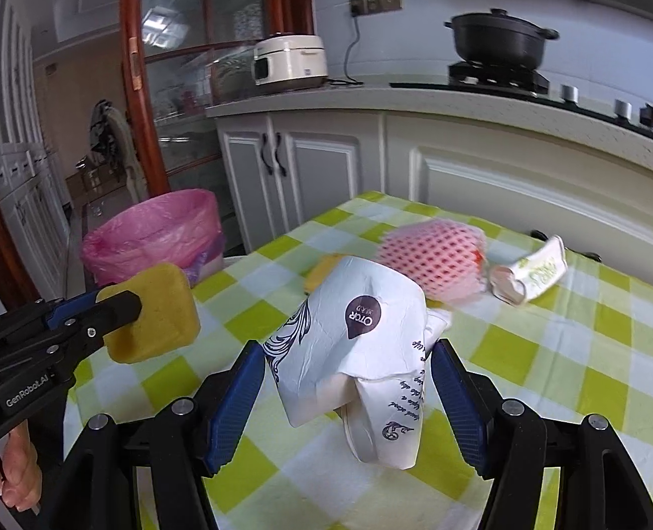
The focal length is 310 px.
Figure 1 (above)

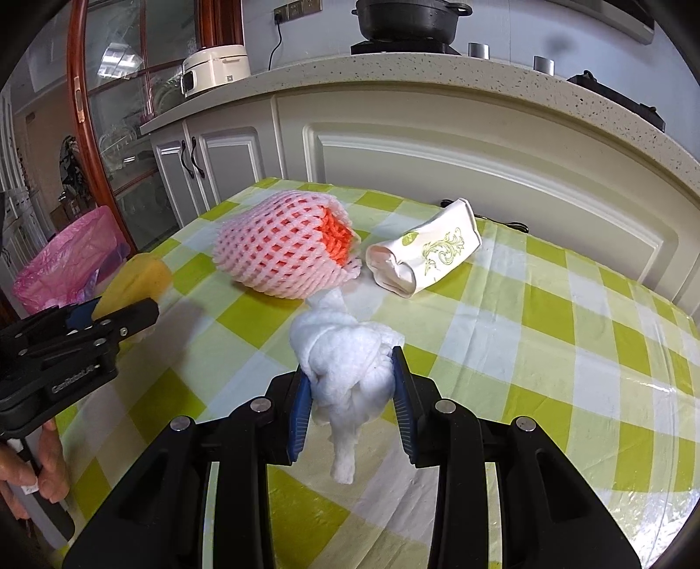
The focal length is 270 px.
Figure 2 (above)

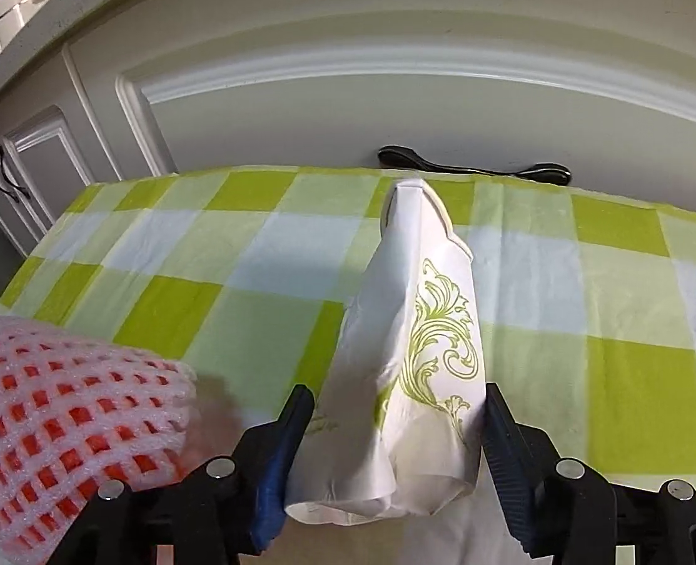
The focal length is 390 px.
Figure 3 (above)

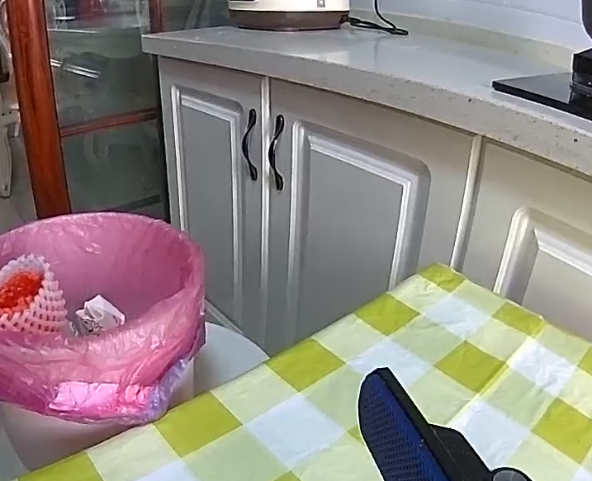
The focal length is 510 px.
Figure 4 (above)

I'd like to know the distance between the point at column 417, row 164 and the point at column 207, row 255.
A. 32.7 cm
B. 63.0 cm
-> B
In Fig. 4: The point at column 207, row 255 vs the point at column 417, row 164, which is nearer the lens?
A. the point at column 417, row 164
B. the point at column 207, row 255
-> A
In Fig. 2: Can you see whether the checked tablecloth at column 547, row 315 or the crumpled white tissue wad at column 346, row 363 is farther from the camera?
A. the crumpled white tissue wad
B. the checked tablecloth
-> B
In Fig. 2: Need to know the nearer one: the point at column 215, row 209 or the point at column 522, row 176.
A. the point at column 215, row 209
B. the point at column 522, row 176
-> B
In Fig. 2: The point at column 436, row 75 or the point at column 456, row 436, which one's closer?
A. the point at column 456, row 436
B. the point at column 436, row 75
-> A
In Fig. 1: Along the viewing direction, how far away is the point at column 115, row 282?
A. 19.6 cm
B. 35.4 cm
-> B
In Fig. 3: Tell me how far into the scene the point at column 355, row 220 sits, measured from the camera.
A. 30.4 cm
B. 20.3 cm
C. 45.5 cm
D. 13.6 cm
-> B
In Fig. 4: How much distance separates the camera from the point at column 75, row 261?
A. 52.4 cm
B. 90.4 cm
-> A
